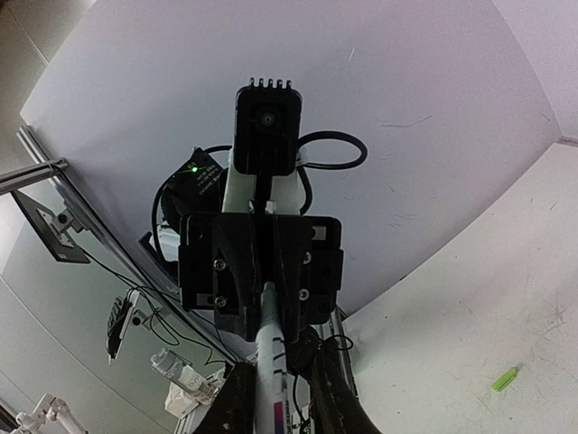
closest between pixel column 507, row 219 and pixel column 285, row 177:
Pixel column 285, row 177.
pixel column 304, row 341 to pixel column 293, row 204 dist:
39.6 cm.
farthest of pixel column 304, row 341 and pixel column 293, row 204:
Pixel column 304, row 341.
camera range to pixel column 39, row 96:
59.1 cm.
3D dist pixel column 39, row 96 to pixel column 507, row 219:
114.4 cm.
